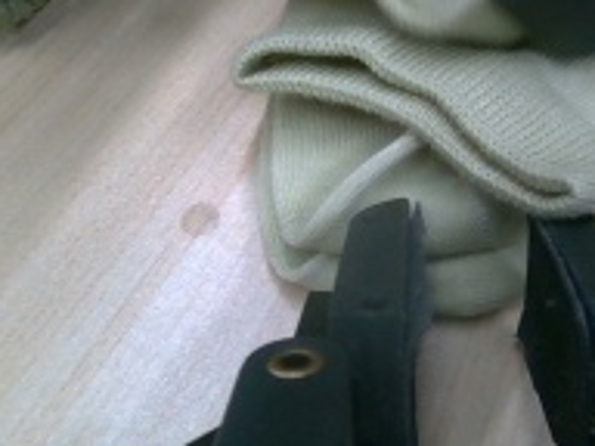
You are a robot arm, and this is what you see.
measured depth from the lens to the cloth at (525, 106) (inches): 3.3
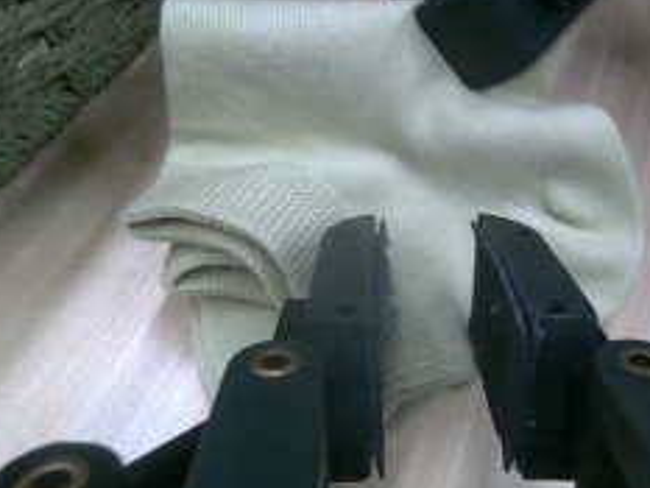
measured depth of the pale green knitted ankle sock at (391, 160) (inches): 3.8
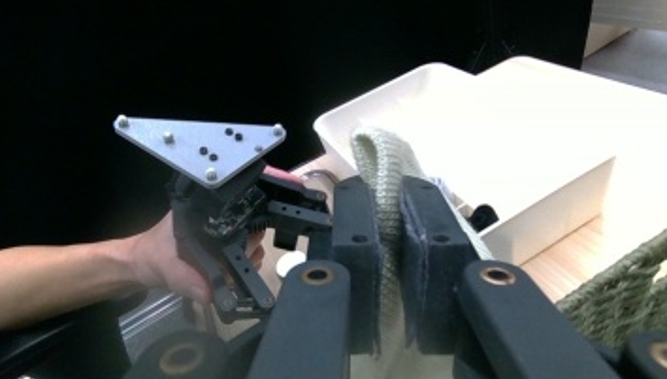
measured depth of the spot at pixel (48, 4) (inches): 37.7
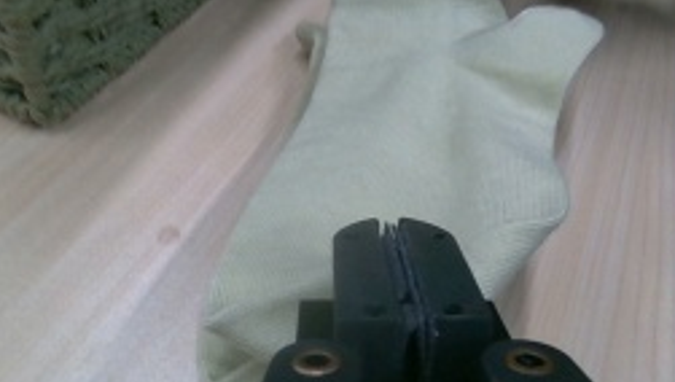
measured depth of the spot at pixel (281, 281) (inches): 4.2
